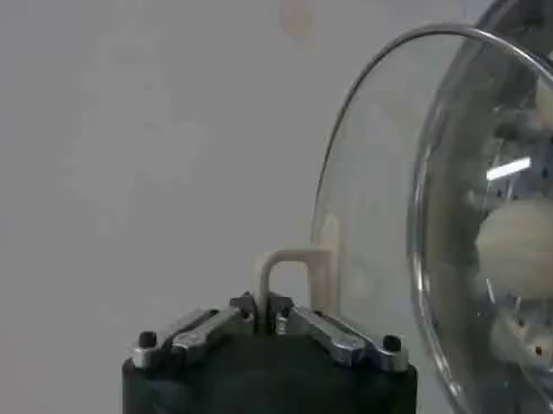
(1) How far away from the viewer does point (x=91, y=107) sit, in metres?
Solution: 0.572 m
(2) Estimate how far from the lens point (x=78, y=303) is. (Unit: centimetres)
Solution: 47.2 cm
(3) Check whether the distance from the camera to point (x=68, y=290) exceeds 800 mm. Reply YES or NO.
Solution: NO
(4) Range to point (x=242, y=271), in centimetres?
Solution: 53.2 cm
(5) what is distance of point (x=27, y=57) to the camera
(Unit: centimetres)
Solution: 58.0 cm
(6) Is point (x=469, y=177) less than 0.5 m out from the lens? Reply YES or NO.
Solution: YES
